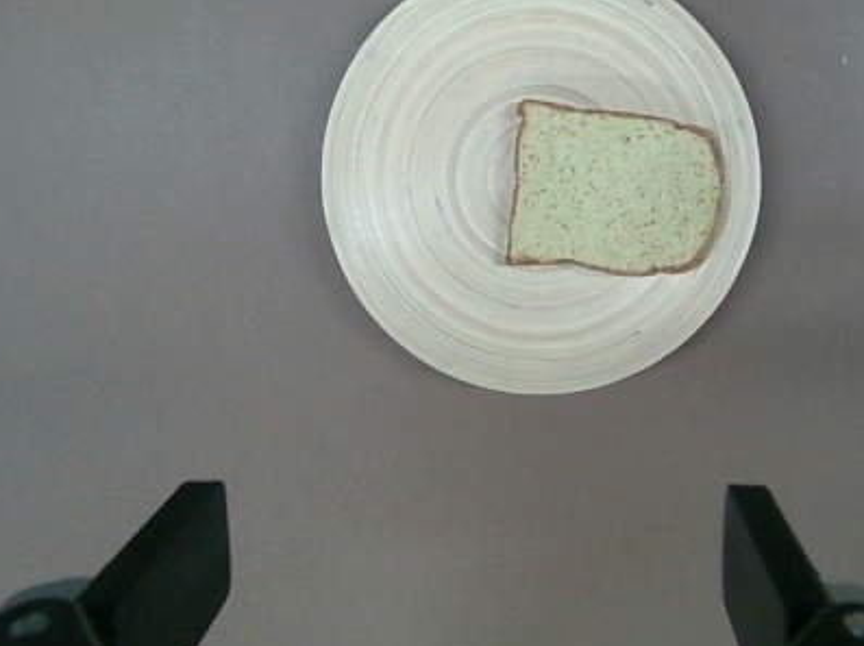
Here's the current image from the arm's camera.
[request] camera to the bread distance pls
Use inches. Format: JSON
[reply] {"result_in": 23.0}
[request] Before the grasp: does the bread fit within a 3.6 inches grip aperture? Format: JSON
[reply] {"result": false}
